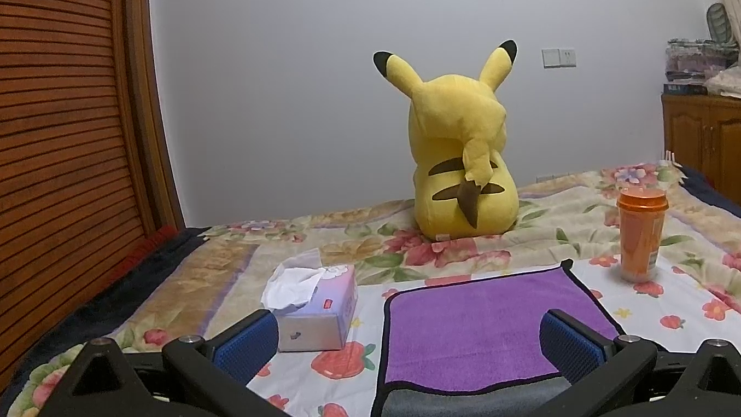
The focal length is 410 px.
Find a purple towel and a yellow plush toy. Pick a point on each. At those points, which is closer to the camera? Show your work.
Purple towel: at (464, 337), depth ≈ 48.7 cm
Yellow plush toy: at (464, 187), depth ≈ 82.0 cm
Depths: 48.7 < 82.0
Closer to the camera: purple towel
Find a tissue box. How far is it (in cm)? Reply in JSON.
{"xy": [318, 325], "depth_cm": 48.5}
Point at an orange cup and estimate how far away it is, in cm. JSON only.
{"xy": [643, 207], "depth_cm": 51.3}
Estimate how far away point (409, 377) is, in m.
0.422
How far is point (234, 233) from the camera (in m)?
1.019
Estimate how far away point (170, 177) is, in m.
1.778
